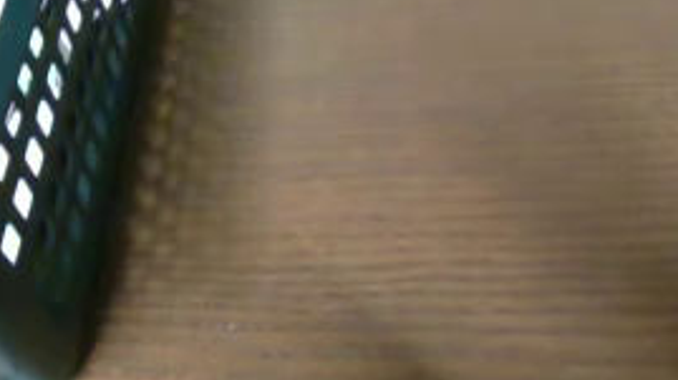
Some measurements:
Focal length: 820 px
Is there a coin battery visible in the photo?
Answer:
No, there is no coin battery visible.
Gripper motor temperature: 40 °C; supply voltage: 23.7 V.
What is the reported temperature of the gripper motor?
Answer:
It is 40 °C.
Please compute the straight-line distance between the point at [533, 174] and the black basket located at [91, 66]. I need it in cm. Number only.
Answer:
13.1
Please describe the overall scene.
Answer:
The photo shows a blurry view of a brown surface with a wood-grain appearance. Along the left side is part of a dark, perforated object resembling a basket, and the rest of the surface appears empty.
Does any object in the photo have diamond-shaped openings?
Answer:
Yes, a dark object has rows of diamond-shaped openings.
